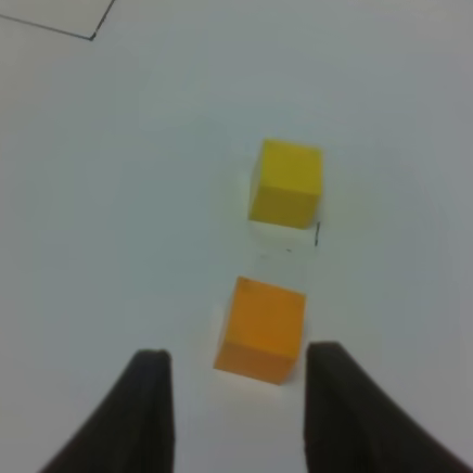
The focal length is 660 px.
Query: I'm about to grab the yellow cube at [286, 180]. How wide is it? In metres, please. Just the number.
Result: 0.044
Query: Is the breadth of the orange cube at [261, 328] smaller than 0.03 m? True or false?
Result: false
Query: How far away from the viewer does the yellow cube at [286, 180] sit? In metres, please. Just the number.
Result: 0.418
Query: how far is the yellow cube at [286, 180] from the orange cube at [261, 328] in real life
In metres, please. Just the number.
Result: 0.106
